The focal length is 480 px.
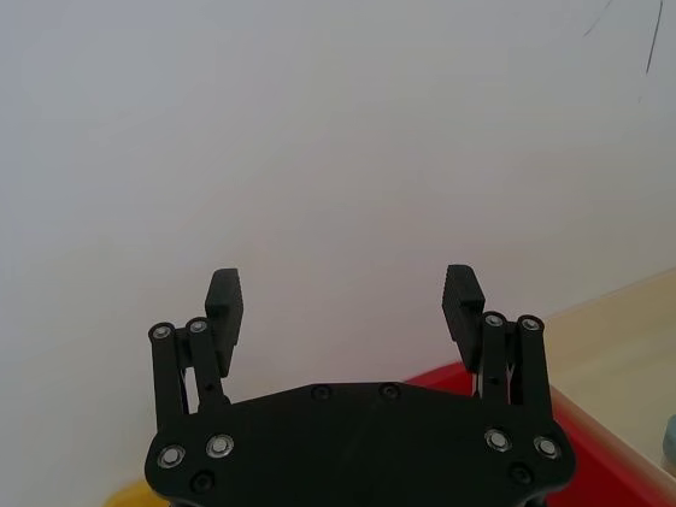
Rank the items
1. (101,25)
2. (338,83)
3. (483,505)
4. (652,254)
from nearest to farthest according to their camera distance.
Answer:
(483,505) < (101,25) < (338,83) < (652,254)

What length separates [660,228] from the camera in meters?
0.542

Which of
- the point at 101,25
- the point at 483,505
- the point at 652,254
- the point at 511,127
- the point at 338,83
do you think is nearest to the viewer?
the point at 483,505

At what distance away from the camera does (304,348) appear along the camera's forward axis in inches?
15.30

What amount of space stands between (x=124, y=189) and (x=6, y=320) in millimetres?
109

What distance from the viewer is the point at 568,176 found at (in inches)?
18.09

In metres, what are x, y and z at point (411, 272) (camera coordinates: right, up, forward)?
(0.064, -0.017, 0.415)

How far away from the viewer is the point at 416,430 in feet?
0.351

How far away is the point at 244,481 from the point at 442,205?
0.341 meters

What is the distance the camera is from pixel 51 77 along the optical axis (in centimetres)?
26.1

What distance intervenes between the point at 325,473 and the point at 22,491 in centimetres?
32.9

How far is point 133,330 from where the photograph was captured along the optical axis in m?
0.325

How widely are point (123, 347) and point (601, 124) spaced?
45.0 cm

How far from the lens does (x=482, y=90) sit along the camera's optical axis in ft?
1.235

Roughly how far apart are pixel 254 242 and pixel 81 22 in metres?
0.171

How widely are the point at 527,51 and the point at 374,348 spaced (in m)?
0.275

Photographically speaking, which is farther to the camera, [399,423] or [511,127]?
[511,127]

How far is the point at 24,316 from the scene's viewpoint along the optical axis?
29.3 centimetres

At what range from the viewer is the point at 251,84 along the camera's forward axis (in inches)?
12.06

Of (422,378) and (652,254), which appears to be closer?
(422,378)

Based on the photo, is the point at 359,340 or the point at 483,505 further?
the point at 359,340

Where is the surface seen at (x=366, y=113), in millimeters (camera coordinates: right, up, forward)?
(21, 103, 347)

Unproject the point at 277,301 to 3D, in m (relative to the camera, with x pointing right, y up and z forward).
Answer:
(-0.047, -0.037, 0.367)
